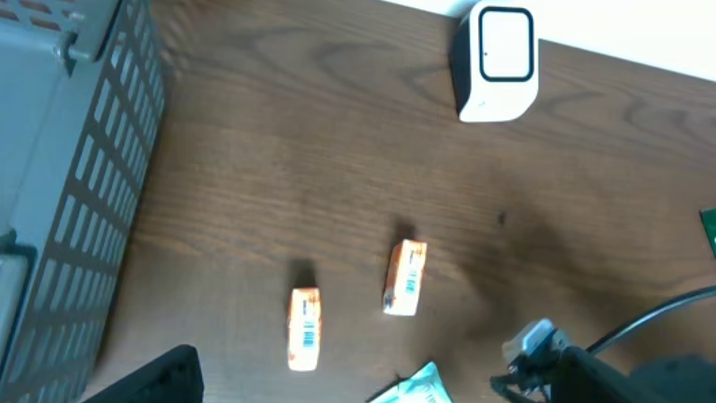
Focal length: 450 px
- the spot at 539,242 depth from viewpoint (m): 0.544
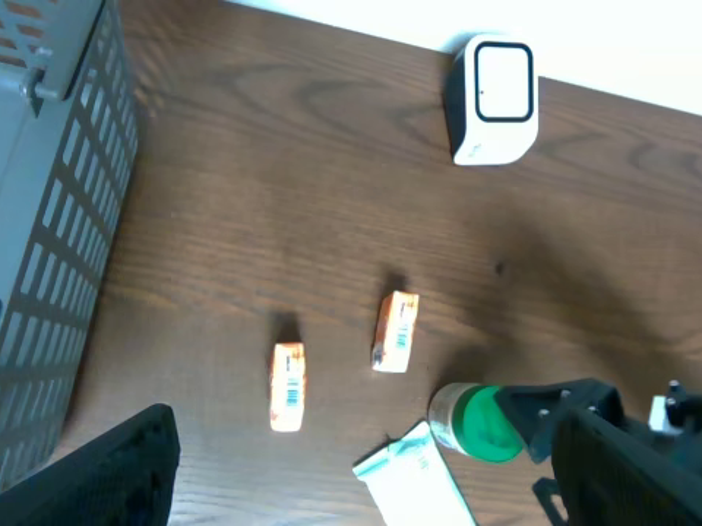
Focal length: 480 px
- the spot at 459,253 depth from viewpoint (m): 0.536
